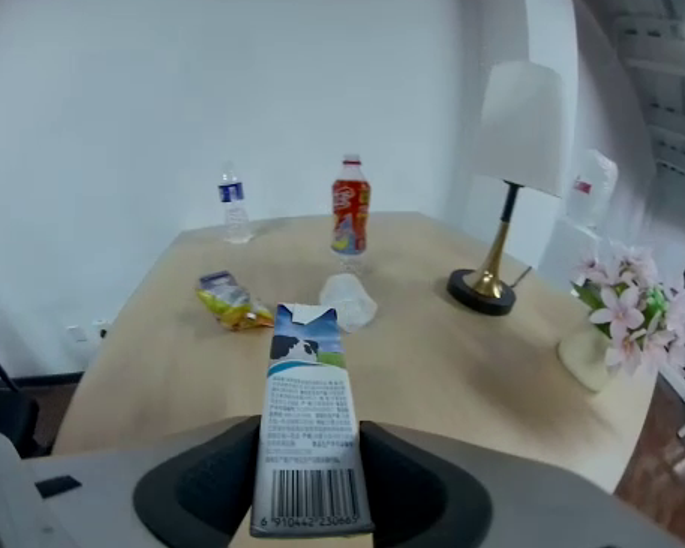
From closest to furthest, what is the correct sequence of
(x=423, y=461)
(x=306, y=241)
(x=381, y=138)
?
(x=423, y=461) < (x=306, y=241) < (x=381, y=138)

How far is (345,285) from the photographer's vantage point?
0.293 metres

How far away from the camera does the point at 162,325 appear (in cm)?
27.9

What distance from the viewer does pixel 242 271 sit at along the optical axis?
0.441 meters

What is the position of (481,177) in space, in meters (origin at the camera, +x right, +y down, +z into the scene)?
(0.676, -0.482, 1.004)

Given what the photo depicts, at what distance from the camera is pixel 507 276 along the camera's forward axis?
19.34 inches

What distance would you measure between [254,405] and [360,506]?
173 mm

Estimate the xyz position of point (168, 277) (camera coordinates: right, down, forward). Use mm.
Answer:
(-379, -3, 412)

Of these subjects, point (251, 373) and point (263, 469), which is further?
point (251, 373)

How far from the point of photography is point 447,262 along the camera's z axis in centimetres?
52.7

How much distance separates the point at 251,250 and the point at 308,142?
1.564 ft

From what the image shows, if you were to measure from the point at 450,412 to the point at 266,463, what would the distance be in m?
0.205

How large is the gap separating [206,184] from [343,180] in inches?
23.50

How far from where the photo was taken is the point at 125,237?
24.86 inches

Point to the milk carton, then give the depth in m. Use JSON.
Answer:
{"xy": [311, 416], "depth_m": 0.080}

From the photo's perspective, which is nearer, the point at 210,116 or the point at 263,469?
the point at 263,469

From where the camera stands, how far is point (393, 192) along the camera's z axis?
95.9 cm

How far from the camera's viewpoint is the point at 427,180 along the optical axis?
99.1cm
